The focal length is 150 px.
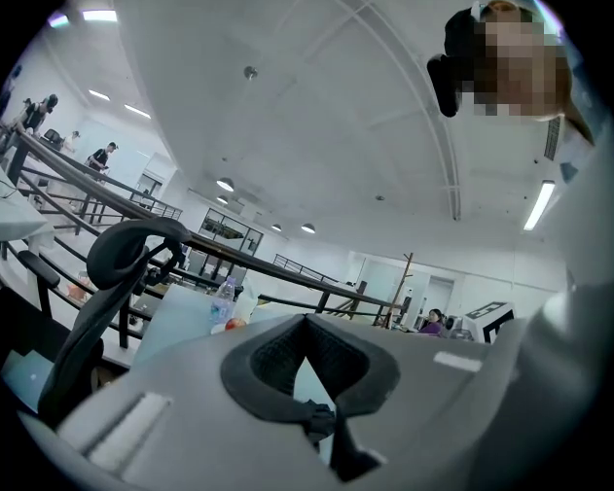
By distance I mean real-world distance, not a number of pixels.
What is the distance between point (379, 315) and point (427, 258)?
2427 mm

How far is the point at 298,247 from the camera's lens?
5.76 m

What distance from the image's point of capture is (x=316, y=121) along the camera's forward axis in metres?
2.23

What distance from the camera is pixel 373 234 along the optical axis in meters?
4.34

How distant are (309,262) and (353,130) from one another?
423.8 cm

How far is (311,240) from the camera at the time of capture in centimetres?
572.0

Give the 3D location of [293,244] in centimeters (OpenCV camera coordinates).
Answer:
(-54.5, -3.9, 583.3)

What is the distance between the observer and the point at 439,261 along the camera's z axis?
2952 millimetres

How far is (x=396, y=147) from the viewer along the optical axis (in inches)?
83.89

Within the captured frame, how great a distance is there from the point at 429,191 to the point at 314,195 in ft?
10.74

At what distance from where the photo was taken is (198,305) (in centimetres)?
51.2

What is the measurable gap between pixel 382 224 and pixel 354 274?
6.043 ft

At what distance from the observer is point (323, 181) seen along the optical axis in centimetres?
389.0

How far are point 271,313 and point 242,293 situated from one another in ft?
1.10

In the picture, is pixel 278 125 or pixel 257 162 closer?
pixel 278 125

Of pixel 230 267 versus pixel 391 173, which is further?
pixel 230 267

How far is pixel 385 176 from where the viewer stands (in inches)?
115.45

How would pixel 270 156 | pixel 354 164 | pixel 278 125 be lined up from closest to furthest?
pixel 278 125 < pixel 354 164 < pixel 270 156

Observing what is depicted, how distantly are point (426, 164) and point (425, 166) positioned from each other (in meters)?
0.06

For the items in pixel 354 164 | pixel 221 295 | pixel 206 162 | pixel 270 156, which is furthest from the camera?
pixel 206 162

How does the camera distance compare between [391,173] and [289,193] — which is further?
[289,193]

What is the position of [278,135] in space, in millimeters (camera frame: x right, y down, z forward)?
(-622, -2453, 2783)

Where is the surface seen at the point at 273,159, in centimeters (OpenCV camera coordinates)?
(-89.2, -232.3, 358.9)
